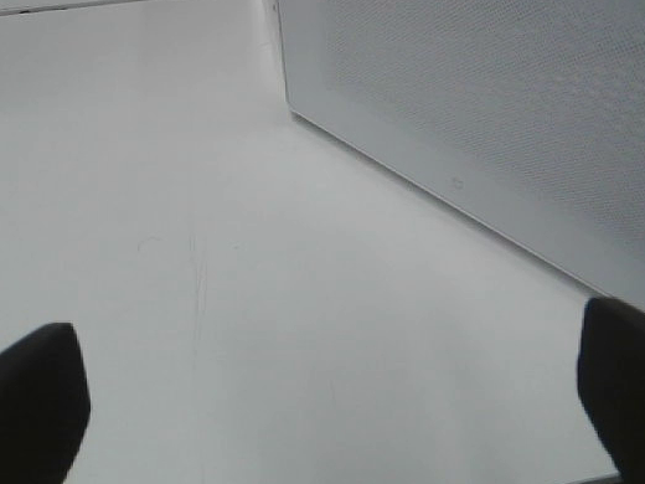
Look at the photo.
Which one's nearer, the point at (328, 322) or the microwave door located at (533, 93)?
The microwave door located at (533, 93)
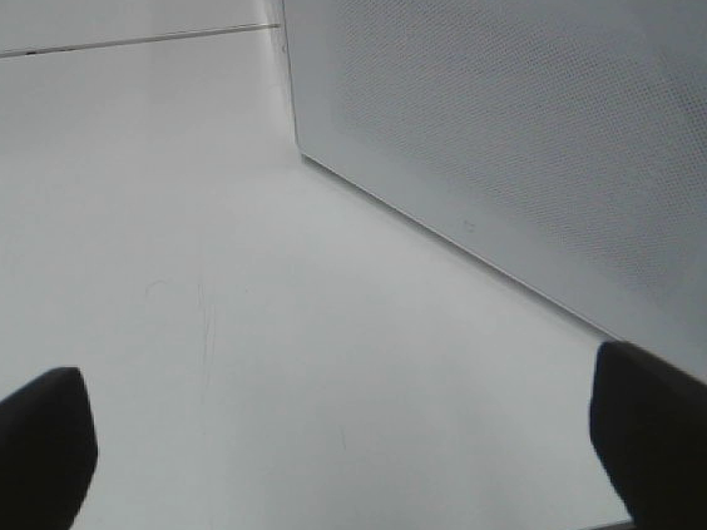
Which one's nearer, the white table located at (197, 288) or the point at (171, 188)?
The white table located at (197, 288)
